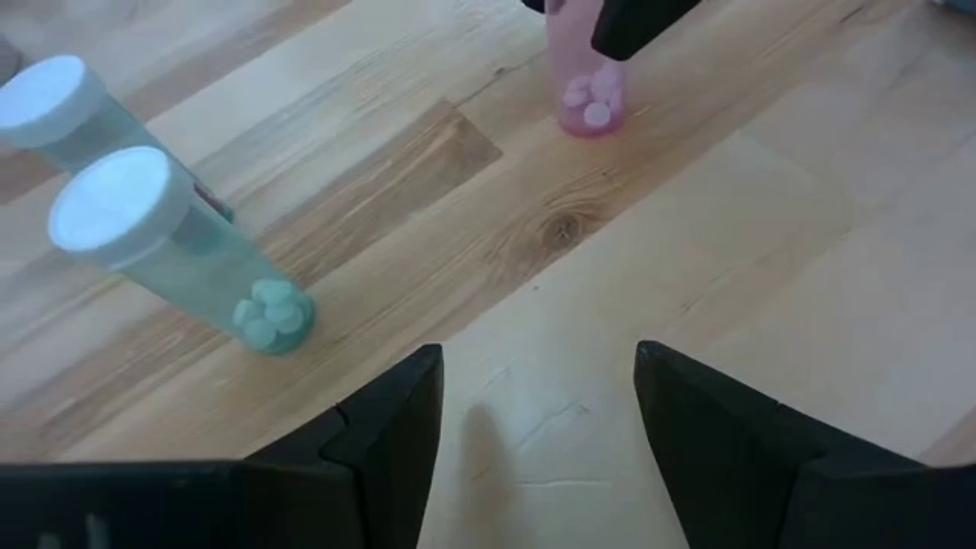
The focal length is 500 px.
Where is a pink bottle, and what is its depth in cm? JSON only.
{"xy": [587, 73], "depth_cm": 14.6}
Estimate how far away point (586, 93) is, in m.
0.152
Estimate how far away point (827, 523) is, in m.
0.053
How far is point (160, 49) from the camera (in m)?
0.246
